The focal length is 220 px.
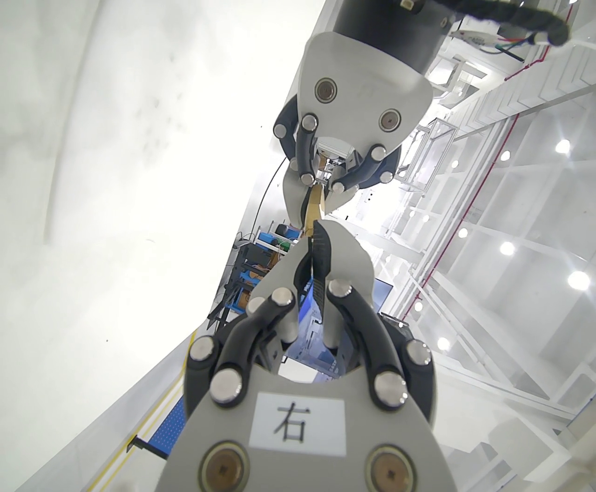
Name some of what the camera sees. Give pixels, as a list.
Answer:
- key [307,228]

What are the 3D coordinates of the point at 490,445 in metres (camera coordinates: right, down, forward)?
(2.462, 2.821, 2.572)

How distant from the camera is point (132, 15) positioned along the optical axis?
16.1cm

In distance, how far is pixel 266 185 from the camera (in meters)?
2.796

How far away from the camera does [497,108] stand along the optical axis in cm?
454.0

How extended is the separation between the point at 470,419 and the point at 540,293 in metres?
2.004

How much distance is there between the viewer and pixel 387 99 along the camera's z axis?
114 millimetres

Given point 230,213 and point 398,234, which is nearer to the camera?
point 230,213

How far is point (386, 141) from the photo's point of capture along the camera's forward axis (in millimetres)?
127

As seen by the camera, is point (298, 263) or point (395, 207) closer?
point (298, 263)

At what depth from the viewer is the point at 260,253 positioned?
99.23 inches

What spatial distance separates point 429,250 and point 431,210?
1.494 m

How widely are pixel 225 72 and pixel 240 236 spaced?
2.518 metres

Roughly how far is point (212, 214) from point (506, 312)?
181.02 inches

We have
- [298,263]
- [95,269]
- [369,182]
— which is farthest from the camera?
[95,269]

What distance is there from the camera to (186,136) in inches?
11.02

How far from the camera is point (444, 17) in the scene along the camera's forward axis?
0.094 m

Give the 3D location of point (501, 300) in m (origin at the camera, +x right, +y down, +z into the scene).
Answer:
(3.220, 1.103, 3.460)
